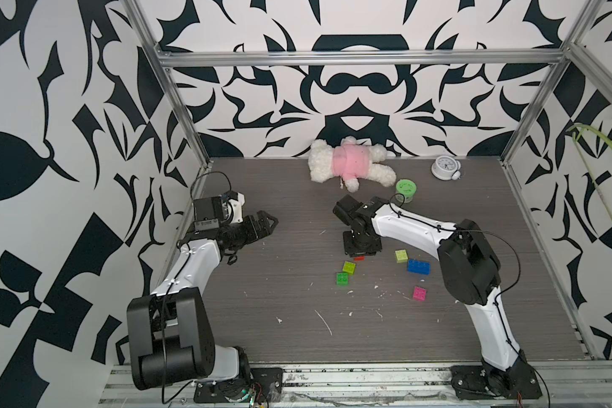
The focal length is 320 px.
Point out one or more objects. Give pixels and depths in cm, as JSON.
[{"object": "green lego brick", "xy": [342, 277], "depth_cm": 90.9}, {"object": "green lidded jar", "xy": [406, 189], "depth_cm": 107.7}, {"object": "yellow-green lego brick", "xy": [401, 255], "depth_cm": 95.6}, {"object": "pink lego brick", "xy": [420, 293], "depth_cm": 88.0}, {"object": "white alarm clock", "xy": [445, 167], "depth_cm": 116.3}, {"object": "white teddy bear pink shirt", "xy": [350, 161], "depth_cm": 109.9}]
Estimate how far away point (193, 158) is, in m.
1.24
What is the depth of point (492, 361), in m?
0.65
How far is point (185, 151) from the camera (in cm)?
114.6
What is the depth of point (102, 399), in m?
0.74
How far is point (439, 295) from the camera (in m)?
0.90
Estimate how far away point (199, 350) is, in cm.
43.5
